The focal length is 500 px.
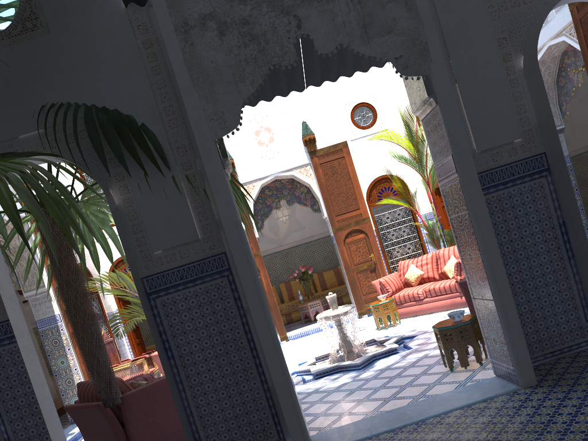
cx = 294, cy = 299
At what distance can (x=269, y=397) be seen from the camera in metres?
2.74

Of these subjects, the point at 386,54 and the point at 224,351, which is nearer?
the point at 386,54

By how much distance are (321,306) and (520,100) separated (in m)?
5.60

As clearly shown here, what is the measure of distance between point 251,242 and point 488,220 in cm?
503

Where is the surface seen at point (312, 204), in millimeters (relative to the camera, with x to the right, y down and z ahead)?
(272, -1435, 7576)

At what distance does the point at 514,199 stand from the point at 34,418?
2853mm

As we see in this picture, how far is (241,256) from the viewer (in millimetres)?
2416

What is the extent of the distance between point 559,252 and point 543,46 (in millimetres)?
3449

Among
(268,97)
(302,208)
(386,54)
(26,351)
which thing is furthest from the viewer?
(302,208)

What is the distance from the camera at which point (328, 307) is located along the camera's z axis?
8.25m

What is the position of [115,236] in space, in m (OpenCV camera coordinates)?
(-1.45, -0.51, 4.07)

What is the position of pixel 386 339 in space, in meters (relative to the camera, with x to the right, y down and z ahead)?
(0.93, 0.39, 5.06)

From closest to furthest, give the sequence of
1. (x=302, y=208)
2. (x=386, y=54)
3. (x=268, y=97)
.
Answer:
(x=386, y=54) → (x=268, y=97) → (x=302, y=208)

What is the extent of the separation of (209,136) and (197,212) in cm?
44

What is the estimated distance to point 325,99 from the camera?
23.7 ft

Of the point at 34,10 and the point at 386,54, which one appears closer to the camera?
the point at 386,54

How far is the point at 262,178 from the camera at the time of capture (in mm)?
7246

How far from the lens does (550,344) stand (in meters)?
2.79

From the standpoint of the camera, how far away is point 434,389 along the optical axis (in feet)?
10.4

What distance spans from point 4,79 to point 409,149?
5303 mm

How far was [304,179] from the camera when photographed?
7273mm

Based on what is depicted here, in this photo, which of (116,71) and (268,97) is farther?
(268,97)

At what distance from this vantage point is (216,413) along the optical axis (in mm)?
2734
